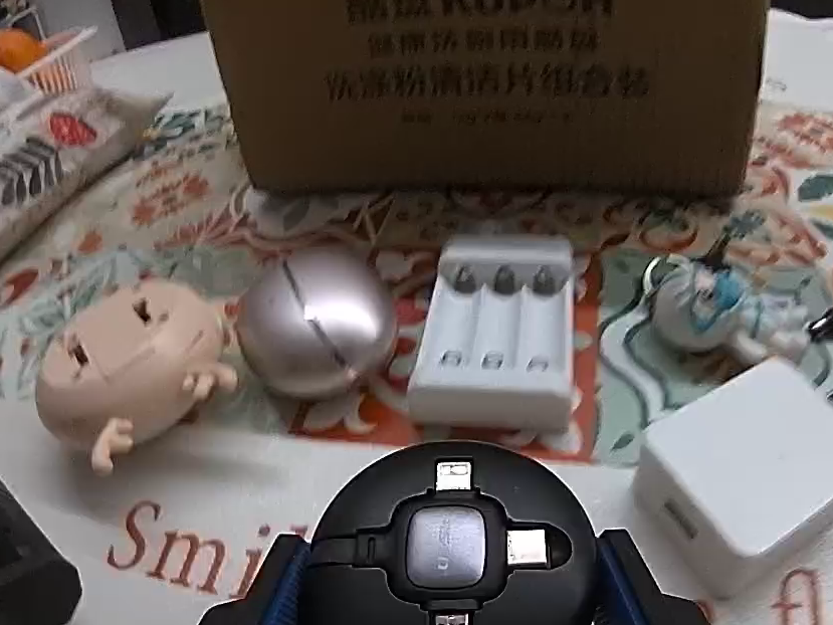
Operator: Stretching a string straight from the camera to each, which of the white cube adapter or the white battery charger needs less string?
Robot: The white cube adapter
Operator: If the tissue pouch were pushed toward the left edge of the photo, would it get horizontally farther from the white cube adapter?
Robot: Yes
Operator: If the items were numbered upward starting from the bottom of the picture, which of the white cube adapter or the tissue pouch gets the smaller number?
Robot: The white cube adapter
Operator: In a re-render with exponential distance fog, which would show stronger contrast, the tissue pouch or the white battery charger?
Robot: The white battery charger
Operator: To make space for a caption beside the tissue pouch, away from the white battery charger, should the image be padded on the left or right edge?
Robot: Left
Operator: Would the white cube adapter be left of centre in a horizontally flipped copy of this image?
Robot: Yes
